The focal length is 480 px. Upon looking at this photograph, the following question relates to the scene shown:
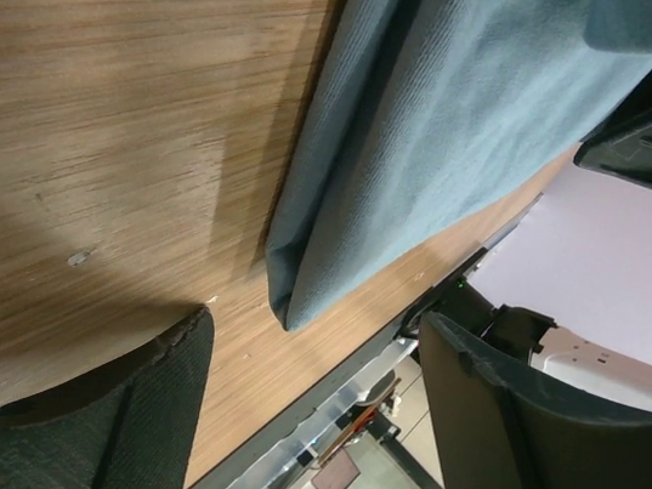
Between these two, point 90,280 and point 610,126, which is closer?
point 90,280

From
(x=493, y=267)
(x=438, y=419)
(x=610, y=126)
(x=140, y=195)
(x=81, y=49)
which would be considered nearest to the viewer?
(x=81, y=49)

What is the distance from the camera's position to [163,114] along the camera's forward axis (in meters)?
0.08

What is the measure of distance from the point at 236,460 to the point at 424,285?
26.0 centimetres

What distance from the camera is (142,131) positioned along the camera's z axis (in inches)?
3.11

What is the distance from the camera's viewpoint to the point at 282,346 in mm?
249

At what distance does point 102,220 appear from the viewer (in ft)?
0.28

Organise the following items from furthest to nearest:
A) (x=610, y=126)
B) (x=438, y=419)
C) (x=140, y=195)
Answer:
1. (x=610, y=126)
2. (x=438, y=419)
3. (x=140, y=195)

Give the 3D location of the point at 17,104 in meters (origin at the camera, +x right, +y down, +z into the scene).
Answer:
(-0.039, -0.018, 0.061)

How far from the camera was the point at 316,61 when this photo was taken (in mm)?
101

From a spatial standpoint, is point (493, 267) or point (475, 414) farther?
point (493, 267)

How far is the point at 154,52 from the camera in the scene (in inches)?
2.77

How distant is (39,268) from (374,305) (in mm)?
309

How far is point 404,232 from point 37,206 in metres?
0.11

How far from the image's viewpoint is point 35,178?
7.0cm

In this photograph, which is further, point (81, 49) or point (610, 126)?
point (610, 126)

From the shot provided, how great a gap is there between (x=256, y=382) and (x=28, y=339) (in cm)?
18.2

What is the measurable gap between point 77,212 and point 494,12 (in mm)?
100

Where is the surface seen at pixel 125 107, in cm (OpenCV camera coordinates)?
(-3.1, -2.1, 7.3)

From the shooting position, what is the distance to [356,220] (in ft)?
0.39

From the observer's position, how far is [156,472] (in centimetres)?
9.4

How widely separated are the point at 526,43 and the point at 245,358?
165 mm

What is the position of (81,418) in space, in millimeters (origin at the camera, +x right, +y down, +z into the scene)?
(-34, 24, 65)
